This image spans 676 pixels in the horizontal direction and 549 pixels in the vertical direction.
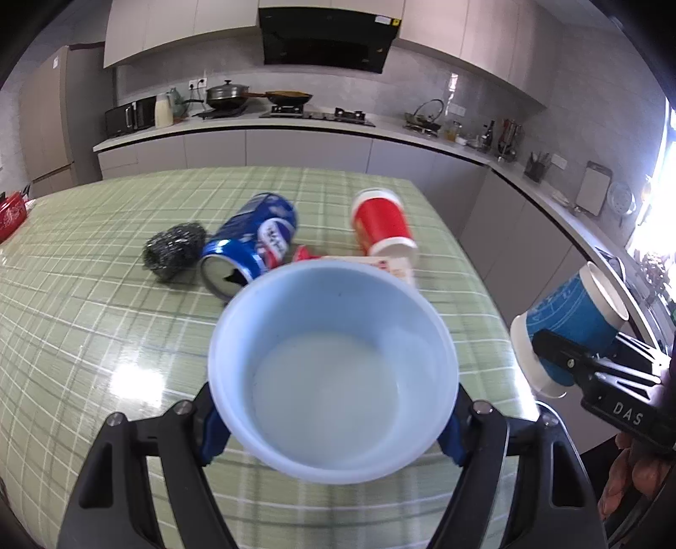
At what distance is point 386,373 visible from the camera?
0.117 m

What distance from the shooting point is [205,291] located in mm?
228

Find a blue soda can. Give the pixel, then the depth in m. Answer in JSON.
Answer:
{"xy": [249, 245], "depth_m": 0.196}

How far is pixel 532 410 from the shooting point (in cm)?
16.6

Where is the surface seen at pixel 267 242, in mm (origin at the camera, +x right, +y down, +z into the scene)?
(-53, -40, 213)

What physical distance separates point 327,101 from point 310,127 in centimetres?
55.9

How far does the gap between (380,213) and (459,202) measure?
5.666 feet

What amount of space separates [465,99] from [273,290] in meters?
2.366

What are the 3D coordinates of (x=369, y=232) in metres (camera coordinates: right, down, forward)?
(0.040, -0.056, 0.253)

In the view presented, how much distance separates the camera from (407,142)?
136.7 cm

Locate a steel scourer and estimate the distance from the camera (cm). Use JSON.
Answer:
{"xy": [173, 249], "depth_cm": 21.5}

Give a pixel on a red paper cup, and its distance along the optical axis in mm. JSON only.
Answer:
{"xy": [380, 224], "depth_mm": 250}

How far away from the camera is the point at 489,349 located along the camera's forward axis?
0.703ft

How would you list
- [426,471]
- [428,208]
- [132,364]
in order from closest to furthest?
1. [426,471]
2. [132,364]
3. [428,208]

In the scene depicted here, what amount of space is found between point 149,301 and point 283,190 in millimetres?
276

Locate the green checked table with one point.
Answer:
[85, 338]

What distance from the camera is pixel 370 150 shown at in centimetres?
139.9

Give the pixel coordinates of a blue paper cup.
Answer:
(572,315)

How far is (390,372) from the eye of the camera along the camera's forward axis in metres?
0.117

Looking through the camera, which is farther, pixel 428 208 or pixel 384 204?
pixel 428 208

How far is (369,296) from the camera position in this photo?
0.109 meters
